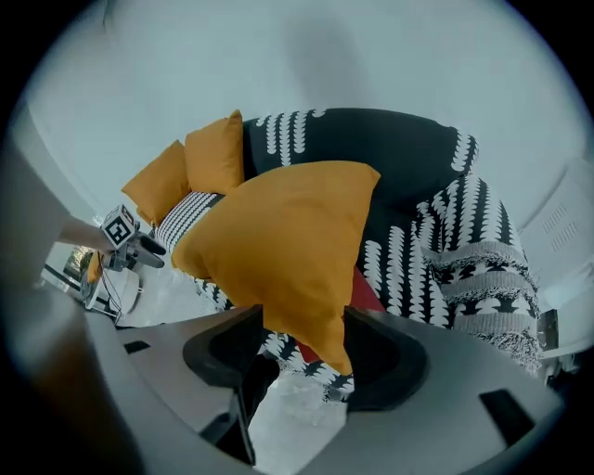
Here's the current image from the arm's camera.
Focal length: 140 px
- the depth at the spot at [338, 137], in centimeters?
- ~39.8 centimeters.
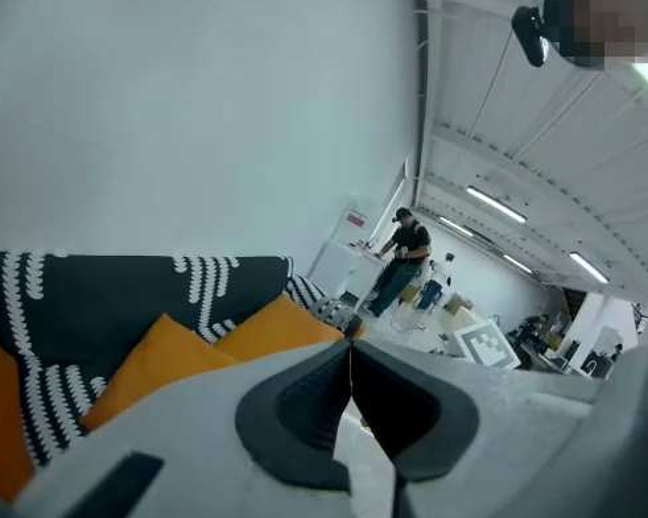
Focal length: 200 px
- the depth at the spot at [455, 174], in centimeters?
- ~310.4 centimeters.
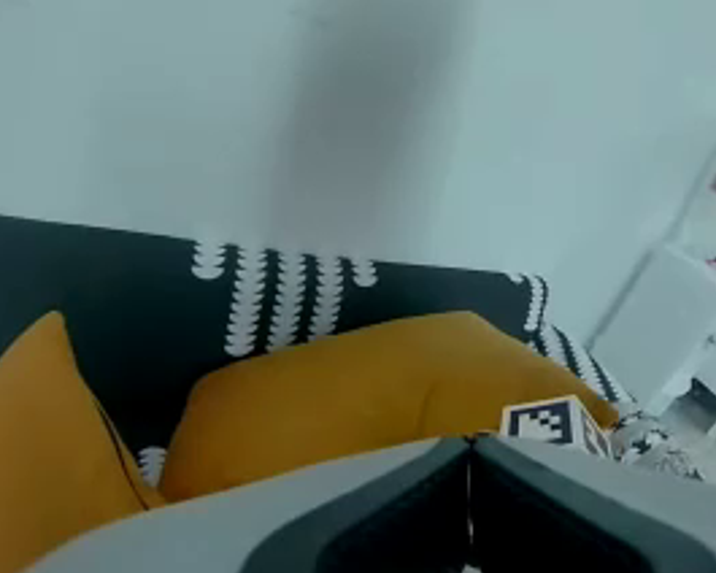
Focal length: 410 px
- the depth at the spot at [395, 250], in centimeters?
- ~79.9 centimeters.
